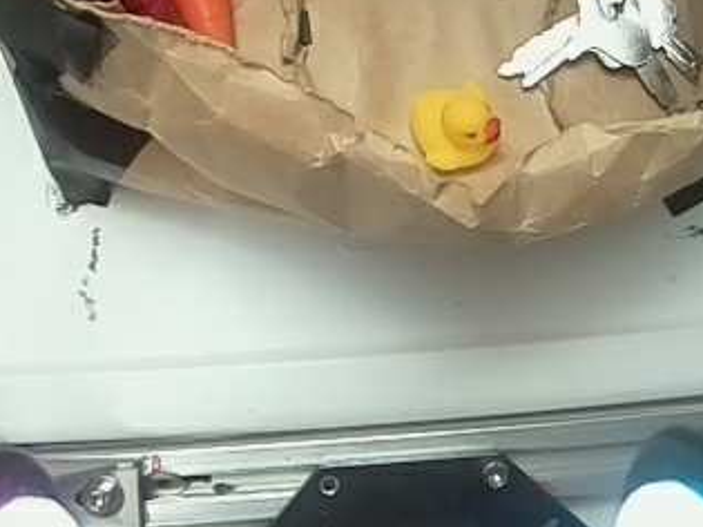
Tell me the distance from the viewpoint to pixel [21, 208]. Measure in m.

Pixel [21, 208] sits about 0.29 m away.

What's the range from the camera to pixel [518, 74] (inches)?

It's 11 in away.

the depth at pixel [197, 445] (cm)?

It's roughly 29 cm from the lens.

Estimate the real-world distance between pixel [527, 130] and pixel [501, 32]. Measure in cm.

Straight line: 4 cm.

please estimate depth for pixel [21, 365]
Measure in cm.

I'd say 28 cm.

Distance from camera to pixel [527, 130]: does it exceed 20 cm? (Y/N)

Y

